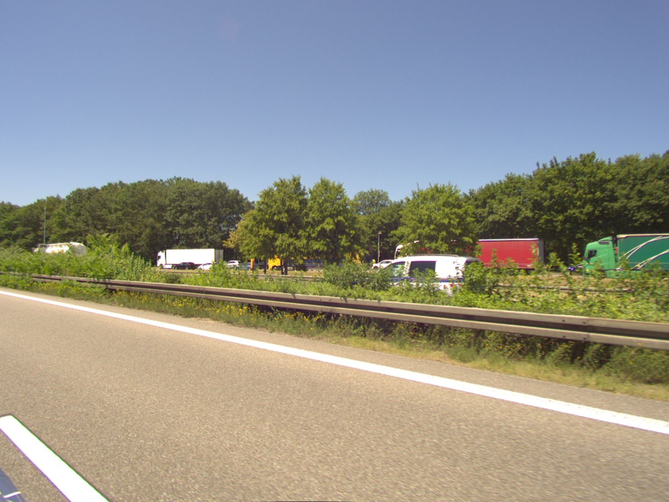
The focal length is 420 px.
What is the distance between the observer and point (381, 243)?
79.3 meters

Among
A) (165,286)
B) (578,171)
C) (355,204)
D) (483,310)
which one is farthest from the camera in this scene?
(578,171)

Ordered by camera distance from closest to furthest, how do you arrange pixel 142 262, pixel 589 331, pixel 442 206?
pixel 589 331 < pixel 142 262 < pixel 442 206

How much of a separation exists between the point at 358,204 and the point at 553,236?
2661 cm

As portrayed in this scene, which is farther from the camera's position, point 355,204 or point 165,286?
point 355,204

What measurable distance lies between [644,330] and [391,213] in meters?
75.0

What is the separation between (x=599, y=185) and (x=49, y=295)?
56.3 m

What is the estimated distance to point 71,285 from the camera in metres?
15.9

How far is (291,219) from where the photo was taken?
138ft

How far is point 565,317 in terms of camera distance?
538cm

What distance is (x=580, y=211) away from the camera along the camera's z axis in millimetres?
51439

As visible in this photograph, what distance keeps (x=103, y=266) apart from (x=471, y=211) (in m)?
31.1

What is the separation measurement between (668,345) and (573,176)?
5476 cm

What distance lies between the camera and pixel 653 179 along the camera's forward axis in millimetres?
48035

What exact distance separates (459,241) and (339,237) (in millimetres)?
12062

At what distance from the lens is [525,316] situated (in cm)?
573

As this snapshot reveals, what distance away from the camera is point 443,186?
3866 cm

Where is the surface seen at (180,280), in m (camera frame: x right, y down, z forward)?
(-4.91, 0.91, 12.95)

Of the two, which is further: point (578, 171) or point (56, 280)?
point (578, 171)

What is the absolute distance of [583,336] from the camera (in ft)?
17.5

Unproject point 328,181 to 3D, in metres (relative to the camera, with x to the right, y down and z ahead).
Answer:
(-0.74, -7.46, 46.05)

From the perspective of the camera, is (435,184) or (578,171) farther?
(578,171)

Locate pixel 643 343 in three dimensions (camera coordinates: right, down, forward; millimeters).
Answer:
(3510, 1022, 4989)
